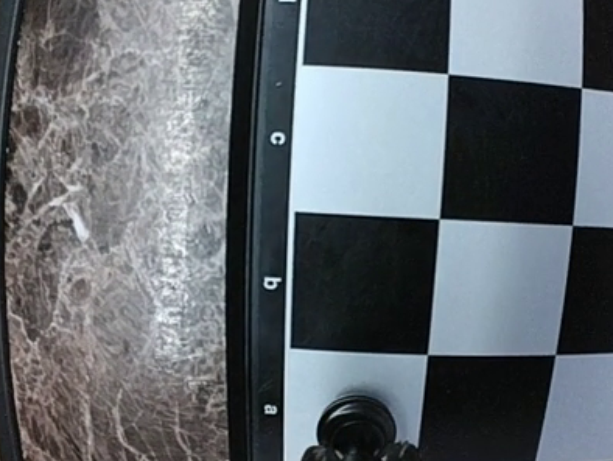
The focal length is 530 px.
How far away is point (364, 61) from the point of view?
109 millimetres

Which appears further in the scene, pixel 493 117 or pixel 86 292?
pixel 86 292

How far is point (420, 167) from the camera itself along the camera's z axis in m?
0.112

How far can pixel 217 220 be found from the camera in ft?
0.441

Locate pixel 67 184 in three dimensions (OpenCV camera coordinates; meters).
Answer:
(-0.066, -0.012, 0.137)

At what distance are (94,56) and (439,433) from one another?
0.131 m

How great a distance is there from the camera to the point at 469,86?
0.108 metres

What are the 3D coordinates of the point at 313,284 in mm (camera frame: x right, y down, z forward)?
(2, 12, 118)

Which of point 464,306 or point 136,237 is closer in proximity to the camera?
point 464,306

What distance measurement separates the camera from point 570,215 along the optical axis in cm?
11.0

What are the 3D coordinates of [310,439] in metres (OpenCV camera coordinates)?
(0.000, 0.051, 0.123)

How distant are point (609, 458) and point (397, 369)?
67 mm

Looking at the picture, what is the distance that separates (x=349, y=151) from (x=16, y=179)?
0.316ft

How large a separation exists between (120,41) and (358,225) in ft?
0.260

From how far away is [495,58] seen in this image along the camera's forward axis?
0.106m

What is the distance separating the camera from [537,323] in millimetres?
115

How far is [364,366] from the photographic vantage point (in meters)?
0.120

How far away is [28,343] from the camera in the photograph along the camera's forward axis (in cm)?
14.5

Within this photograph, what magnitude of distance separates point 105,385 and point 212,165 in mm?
72

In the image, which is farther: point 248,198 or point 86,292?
point 86,292

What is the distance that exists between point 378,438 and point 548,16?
0.329 feet
